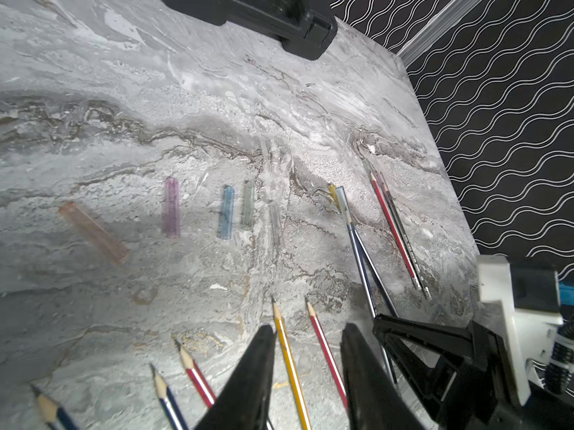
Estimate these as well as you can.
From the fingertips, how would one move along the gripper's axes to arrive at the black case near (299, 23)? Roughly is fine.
left 13 mm, up 145 mm, forward 334 mm
